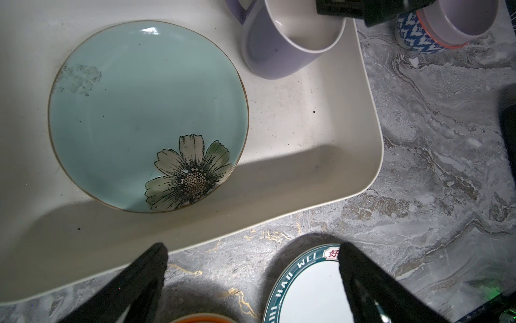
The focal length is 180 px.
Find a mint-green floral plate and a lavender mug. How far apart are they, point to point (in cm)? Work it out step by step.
Mint-green floral plate: at (149, 111), depth ≈ 20.7 cm
Lavender mug: at (273, 44), depth ≈ 17.0 cm
Offset across the image ≈ 14.7 cm
Depth offset = 20.7 - 17.0 = 3.7 cm
Straight-line distance = √(offset across the image² + depth offset²) = √(14.7² + 3.7²) = 15.2 cm
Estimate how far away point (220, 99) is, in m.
0.225
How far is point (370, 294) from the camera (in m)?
0.074
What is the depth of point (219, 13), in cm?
23.5
